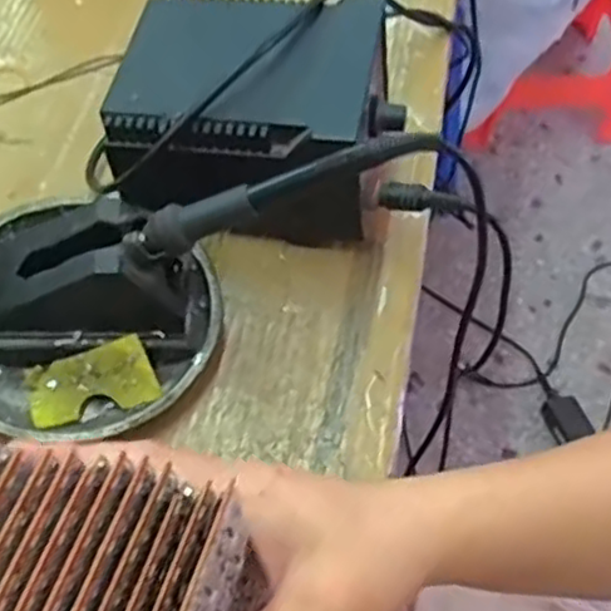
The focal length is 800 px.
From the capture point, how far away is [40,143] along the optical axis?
515 mm

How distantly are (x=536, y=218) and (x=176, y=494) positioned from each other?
1.384 meters

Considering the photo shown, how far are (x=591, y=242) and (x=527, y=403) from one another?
396 millimetres

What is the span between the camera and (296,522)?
11.03 inches

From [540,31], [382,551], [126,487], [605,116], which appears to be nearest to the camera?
[126,487]

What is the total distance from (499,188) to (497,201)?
24 millimetres

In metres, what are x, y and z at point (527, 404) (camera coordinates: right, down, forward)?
(0.358, 0.160, 1.286)

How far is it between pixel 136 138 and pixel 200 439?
159mm

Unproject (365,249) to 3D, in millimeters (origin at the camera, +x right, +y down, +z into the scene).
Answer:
(35, -33, 468)

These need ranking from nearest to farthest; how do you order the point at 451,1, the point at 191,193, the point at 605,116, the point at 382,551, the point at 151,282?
1. the point at 382,551
2. the point at 151,282
3. the point at 191,193
4. the point at 451,1
5. the point at 605,116

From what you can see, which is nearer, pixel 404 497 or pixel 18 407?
pixel 404 497

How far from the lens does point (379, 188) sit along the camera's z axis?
17.57 inches

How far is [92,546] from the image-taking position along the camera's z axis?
0.226 m

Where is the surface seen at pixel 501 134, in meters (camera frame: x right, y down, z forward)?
(0.398, -0.347, 1.618)

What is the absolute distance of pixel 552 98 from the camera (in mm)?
1529

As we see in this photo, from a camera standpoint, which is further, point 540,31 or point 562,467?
point 540,31

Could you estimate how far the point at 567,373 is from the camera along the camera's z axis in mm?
1333

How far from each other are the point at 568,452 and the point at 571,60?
1.638 meters

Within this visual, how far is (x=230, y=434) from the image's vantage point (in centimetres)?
40.8

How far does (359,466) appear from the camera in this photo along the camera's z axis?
1.314 feet

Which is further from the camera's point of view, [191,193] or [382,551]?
[191,193]

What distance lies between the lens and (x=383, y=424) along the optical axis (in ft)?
1.349

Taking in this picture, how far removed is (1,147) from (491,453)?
37.08 inches
